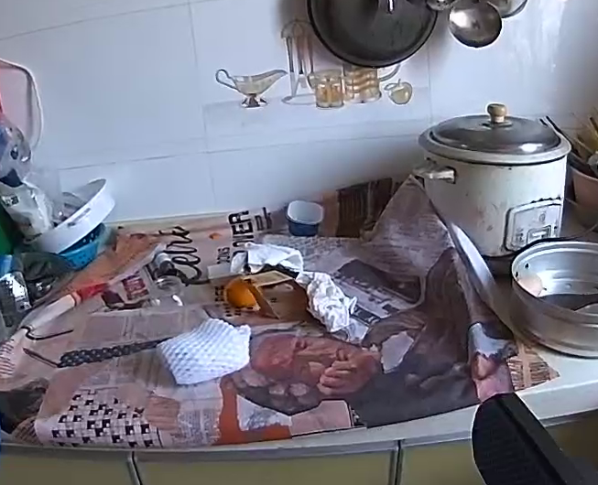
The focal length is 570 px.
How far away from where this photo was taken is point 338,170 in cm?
107.7

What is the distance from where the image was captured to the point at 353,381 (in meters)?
0.654

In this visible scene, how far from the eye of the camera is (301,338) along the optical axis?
29.47 inches

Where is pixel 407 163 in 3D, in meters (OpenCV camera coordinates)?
(0.212, -0.153, 1.077)

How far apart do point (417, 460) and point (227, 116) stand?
2.254ft

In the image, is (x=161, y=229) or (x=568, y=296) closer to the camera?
(x=568, y=296)

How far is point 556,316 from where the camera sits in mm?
652

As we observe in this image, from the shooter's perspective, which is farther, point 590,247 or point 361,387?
point 590,247

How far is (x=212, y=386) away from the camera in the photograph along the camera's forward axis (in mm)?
662

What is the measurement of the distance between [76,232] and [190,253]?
8.56 inches

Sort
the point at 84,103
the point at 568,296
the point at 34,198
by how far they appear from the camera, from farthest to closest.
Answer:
the point at 84,103, the point at 34,198, the point at 568,296

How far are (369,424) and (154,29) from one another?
0.769m

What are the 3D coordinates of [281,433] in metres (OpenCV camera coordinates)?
(-0.016, 0.209, 0.594)

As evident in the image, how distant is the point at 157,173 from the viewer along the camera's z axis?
1.060m

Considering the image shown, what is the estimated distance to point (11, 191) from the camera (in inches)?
34.18

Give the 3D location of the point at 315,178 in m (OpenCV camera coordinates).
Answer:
(0.032, -0.122, 1.082)

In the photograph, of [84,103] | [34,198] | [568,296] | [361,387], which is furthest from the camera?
[84,103]

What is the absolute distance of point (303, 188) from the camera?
108.9 cm

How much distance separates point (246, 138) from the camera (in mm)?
1045

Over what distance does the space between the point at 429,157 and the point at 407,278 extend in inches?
7.48

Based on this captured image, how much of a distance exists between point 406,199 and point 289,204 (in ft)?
0.765

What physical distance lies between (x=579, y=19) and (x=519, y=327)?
664 mm
